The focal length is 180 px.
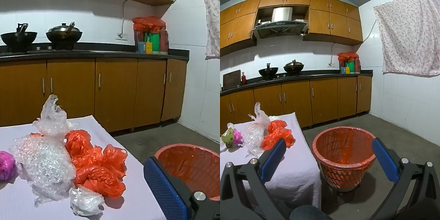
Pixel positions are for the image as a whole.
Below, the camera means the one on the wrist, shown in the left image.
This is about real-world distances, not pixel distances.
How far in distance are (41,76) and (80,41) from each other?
0.806 m

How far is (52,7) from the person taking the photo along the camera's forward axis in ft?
4.970

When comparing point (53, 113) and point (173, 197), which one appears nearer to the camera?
point (173, 197)

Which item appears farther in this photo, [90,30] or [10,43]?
[90,30]

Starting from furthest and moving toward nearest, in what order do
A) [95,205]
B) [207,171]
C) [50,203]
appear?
[207,171], [50,203], [95,205]

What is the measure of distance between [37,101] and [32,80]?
0.160 m

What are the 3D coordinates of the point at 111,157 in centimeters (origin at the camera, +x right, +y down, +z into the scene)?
(0.7, 10.5, 38.6)

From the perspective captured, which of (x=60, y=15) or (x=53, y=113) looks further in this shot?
(x=60, y=15)

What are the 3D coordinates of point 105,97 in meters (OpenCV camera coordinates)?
(-0.032, -0.107, 1.469)

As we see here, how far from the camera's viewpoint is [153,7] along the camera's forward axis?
210.1 centimetres

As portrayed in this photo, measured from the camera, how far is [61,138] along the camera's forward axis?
46.3 centimetres

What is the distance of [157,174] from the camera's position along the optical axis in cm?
9.4

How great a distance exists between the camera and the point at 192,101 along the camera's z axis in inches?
73.57

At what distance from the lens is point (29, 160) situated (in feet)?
1.099

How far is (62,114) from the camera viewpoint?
1.343 ft

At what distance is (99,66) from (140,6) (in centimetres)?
129.2

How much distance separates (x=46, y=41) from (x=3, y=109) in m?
0.873

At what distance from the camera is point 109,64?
1396 mm

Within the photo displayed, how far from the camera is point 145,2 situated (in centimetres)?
195.7

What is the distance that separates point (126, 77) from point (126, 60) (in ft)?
0.478

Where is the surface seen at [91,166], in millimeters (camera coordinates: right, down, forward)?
(-36, 117, 349)

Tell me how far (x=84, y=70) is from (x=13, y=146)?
1.024 m

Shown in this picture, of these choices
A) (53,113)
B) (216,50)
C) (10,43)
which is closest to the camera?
(53,113)
